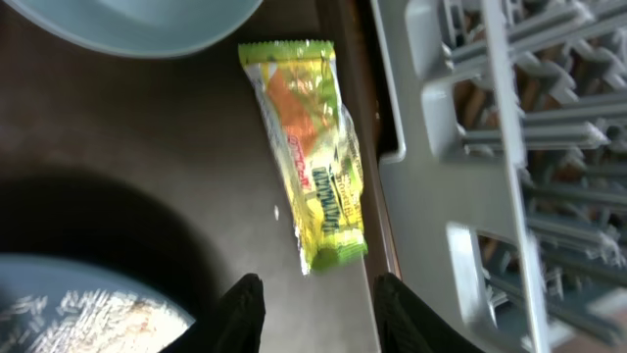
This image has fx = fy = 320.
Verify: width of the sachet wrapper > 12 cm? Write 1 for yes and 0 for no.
0

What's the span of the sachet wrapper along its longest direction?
13.6 cm

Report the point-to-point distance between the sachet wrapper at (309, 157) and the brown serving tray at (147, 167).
9.0 cm

